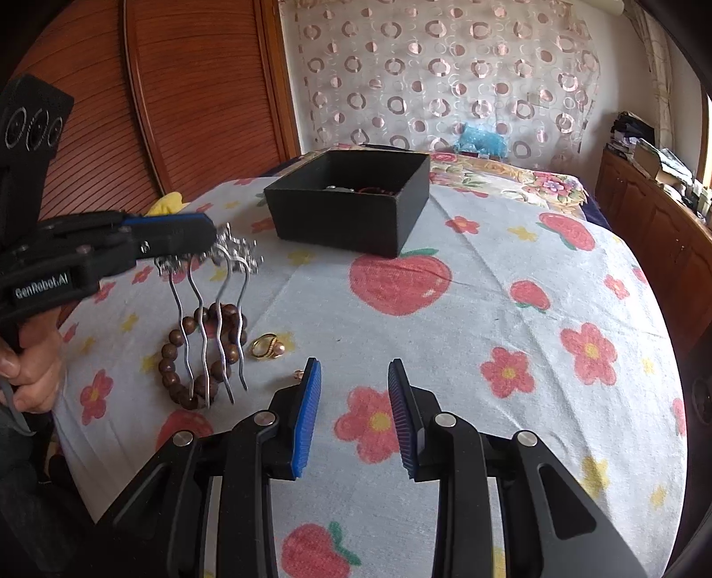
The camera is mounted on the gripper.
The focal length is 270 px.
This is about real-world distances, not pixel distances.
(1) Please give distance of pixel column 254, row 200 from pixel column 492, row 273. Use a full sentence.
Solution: The segment joining pixel column 254, row 200 and pixel column 492, row 273 has a length of 327 mm.
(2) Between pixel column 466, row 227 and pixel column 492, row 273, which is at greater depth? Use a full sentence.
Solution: Of pixel column 466, row 227 and pixel column 492, row 273, the more remote from the camera is pixel column 466, row 227.
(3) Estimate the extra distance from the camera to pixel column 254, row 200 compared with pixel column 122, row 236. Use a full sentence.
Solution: In this image, pixel column 254, row 200 is behind pixel column 122, row 236 by roughly 277 mm.
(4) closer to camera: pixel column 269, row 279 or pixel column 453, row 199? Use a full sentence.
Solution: Between pixel column 453, row 199 and pixel column 269, row 279, the nearer to the camera turns out to be pixel column 269, row 279.
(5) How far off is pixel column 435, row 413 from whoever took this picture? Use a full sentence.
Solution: Seen from the camera, pixel column 435, row 413 lies at a depth of 85 mm.
